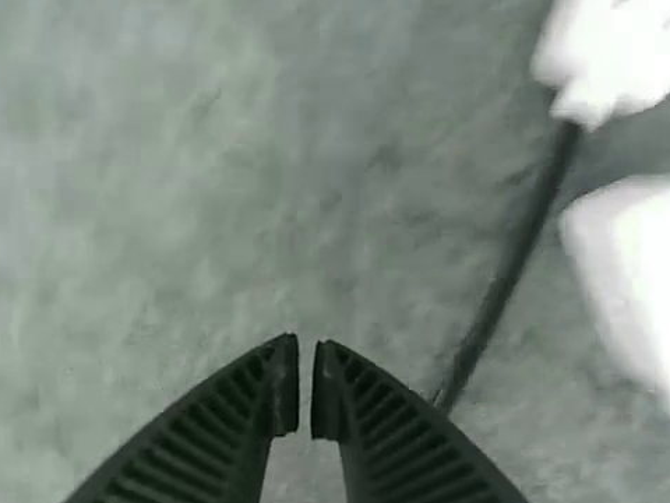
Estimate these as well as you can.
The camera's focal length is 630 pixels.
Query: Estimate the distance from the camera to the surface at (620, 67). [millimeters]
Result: 150
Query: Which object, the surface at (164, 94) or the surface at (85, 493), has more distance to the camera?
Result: surface at (164, 94)
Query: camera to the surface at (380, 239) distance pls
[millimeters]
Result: 160
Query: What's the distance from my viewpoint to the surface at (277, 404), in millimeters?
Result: 114
